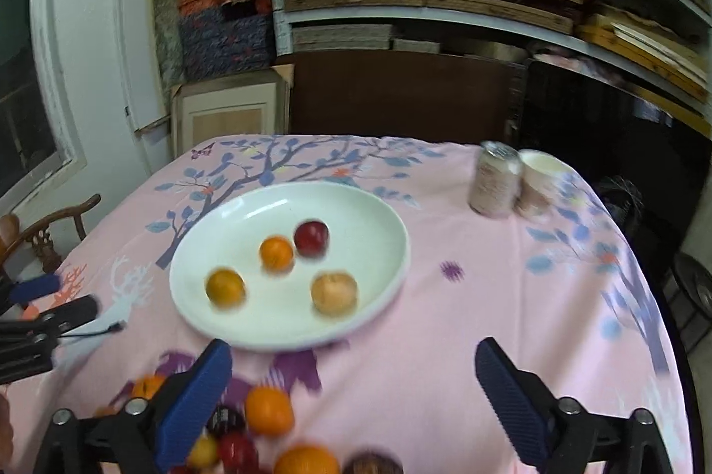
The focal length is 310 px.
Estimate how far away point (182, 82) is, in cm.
122.6
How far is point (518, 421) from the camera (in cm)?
7.2
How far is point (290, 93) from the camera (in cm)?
107.8
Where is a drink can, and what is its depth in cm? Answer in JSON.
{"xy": [495, 185], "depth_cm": 36.4}
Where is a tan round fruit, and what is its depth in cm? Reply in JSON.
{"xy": [333, 292], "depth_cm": 26.0}
